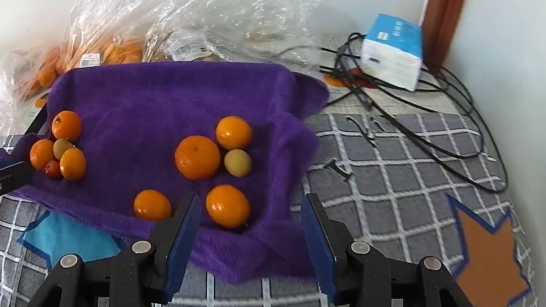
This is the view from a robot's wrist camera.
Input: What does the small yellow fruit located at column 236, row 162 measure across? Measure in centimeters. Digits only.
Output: 2.4
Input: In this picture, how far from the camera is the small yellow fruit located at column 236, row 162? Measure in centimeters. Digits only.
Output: 21.7
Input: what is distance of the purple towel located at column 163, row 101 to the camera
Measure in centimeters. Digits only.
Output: 30.1
